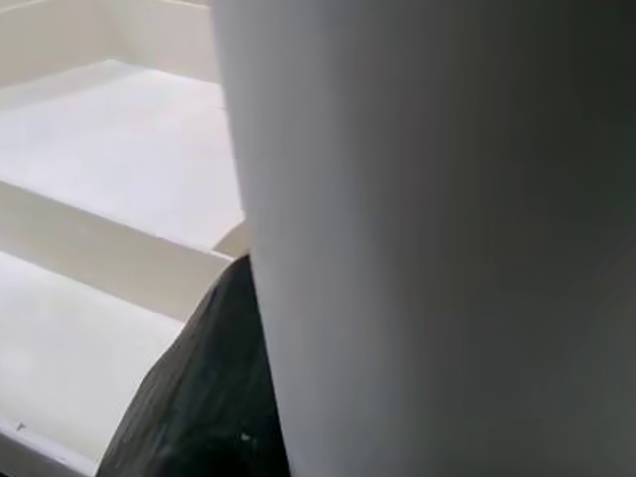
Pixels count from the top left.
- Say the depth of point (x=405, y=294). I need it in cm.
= 5.7
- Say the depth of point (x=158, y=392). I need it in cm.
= 6.5
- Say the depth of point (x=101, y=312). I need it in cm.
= 17.0
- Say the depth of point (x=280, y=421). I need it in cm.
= 6.3
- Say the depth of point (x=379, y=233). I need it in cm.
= 5.5
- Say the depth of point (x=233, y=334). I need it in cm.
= 6.7
